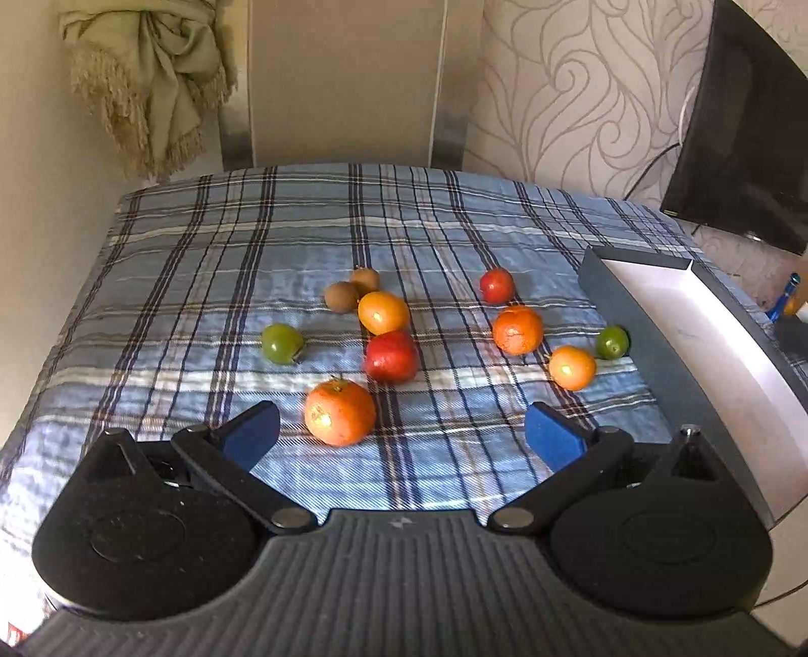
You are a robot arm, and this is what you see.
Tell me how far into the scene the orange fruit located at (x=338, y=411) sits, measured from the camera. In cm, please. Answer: Around 19.0 cm.
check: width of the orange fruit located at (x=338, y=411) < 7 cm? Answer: Yes.
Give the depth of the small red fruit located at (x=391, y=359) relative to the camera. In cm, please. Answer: Around 22.9 cm.
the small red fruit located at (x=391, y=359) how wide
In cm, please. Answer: Around 3.3 cm.
